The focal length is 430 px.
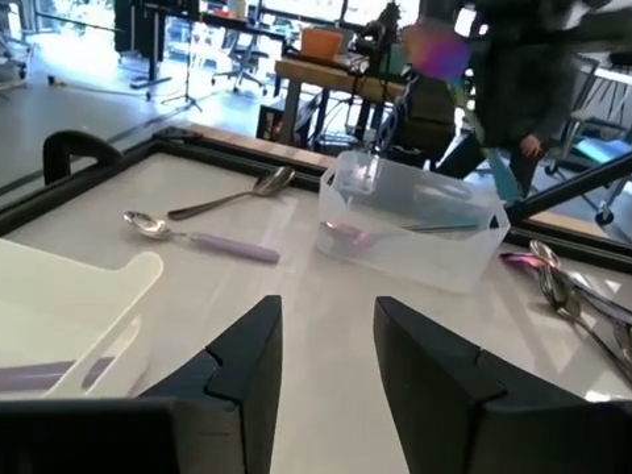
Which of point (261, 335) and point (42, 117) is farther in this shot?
point (42, 117)

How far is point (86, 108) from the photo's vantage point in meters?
3.030

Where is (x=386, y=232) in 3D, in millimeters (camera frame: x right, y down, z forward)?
(73, -5, 457)

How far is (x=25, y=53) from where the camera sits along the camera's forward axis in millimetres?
3435

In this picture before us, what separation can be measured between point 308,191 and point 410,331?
552 mm

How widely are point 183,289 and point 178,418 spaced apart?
36.0cm

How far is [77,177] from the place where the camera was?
18.95 inches

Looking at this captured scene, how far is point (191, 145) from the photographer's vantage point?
0.644 meters

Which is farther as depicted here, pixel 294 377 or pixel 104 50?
pixel 104 50

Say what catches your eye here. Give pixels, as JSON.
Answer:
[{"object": "clear bin", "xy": [414, 235]}]

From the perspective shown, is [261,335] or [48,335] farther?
[48,335]

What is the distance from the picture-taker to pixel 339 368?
0.337 meters

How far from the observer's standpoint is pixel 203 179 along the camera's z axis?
58.1cm

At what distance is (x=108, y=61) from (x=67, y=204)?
3.999 metres

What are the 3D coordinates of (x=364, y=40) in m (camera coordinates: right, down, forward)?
(0.207, -0.863, 1.886)

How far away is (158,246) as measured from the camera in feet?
1.393

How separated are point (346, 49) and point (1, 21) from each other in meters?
3.283

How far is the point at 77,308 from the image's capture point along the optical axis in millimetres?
293
